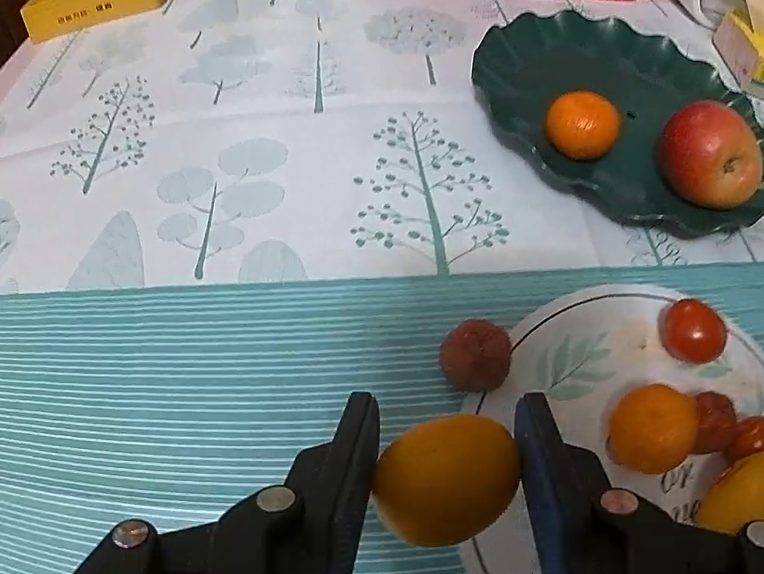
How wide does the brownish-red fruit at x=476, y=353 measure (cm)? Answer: Around 3.1 centimetres, I'd say.
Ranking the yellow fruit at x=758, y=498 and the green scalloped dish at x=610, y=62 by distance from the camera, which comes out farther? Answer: Looks like the green scalloped dish.
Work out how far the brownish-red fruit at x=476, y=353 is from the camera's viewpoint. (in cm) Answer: 20.2 centimetres.
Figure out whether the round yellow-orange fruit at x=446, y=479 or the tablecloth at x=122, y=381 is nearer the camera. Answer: The round yellow-orange fruit is the nearer one.
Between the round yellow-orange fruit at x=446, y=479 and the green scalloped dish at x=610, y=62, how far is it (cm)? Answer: The distance is about 38.8 centimetres.
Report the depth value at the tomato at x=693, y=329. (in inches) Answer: The depth is 8.7 inches.
